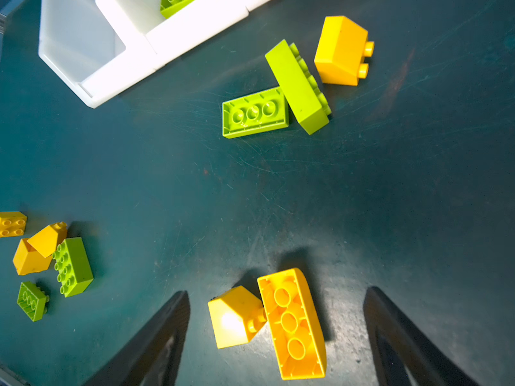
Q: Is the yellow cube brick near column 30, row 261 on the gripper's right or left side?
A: Left, judging by the image.
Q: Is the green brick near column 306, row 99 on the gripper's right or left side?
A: Right, judging by the image.
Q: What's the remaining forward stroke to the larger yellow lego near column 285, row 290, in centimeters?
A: Still 5.0 cm.
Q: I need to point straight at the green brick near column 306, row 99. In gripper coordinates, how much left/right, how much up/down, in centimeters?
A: It's 2.4 cm right and 6.9 cm up in the gripper's frame.
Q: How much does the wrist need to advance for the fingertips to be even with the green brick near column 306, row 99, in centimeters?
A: I'd say 10.7 cm.
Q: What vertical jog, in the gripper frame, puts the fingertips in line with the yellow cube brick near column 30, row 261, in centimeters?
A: Move the gripper 15.0 cm down.
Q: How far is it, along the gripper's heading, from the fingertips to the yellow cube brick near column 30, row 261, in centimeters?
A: Something like 17.3 cm.
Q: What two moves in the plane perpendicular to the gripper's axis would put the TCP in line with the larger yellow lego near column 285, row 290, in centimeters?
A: Go 0.9 cm right and 5.0 cm down.
